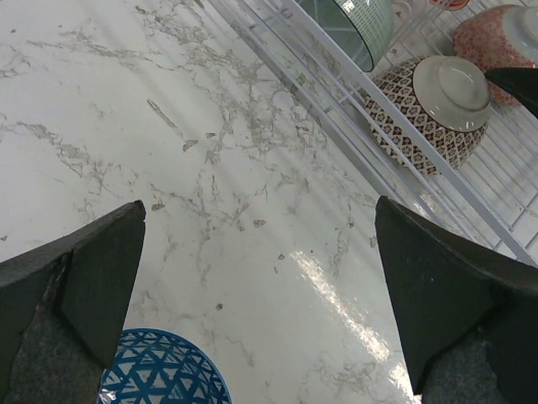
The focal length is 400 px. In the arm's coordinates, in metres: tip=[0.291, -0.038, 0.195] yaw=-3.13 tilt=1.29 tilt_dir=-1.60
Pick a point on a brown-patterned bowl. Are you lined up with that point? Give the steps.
Brown-patterned bowl: at (432, 81)
Going straight down, the gripper lands at: (226, 274)
Error right in the picture ≈ 0.156 m
Error up in the picture ≈ 0.145 m
Picture right, in the arm's axes = (cos(yaw), sin(yaw)) = (cos(-3.13), sin(-3.13)) = (-1.000, -0.012)
Picture up, in the arm's axes = (-sin(yaw), cos(yaw)) = (0.012, -1.000)
Move = error right × picture right + error up × picture up = 0.156 × (-1.000, -0.012) + 0.145 × (0.012, -1.000) = (-0.154, -0.147) m
New position = tip + move = (0.291, -0.038) + (-0.154, -0.147) = (0.137, -0.185) m
Length of the move = √((-0.154)² + (-0.147)²) = 0.213 m
Lined up (within 0.02 m)? 0.213 ≥ 0.02, so no
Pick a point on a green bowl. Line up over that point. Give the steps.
Green bowl: at (352, 9)
Going straight down, the gripper lands at: (226, 274)
Error right in the picture ≈ 0.078 m
Error up in the picture ≈ 0.175 m
Picture right, in the arm's axes = (cos(yaw), sin(yaw)) = (cos(-3.13), sin(-3.13)) = (-1.000, -0.012)
Picture up, in the arm's axes = (-sin(yaw), cos(yaw)) = (0.012, -1.000)
Move = error right × picture right + error up × picture up = 0.078 × (-1.000, -0.012) + 0.175 × (0.012, -1.000) = (-0.076, -0.176) m
New position = tip + move = (0.291, -0.038) + (-0.076, -0.176) = (0.215, -0.214) m
Length of the move = √((-0.076)² + (-0.176)²) = 0.192 m
Lined up before moving (within 0.02 m)? 0.192 ≥ 0.02, so no
